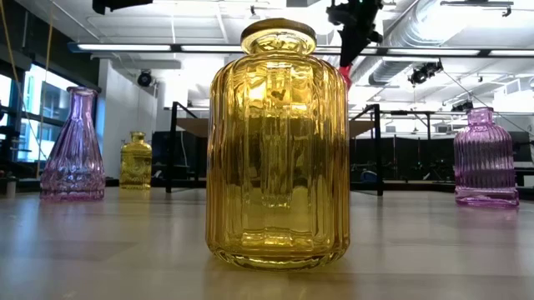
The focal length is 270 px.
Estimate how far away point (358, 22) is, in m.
0.560
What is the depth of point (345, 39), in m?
0.625
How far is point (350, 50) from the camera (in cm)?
62.4
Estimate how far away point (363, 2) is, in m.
0.583
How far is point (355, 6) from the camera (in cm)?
59.6
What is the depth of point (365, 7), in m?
0.583
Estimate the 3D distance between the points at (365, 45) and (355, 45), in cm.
3.6
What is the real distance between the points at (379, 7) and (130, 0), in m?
0.506
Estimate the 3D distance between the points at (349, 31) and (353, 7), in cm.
5.6
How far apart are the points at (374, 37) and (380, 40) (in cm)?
2.9
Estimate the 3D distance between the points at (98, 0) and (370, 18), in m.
0.539
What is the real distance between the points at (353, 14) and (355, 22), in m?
0.015
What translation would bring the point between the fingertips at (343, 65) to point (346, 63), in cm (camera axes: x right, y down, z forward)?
0.6, -0.2, -0.7
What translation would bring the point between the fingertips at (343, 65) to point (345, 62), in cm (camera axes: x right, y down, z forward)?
0.1, -0.3, -0.9
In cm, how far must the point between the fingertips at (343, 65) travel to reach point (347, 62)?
1.2
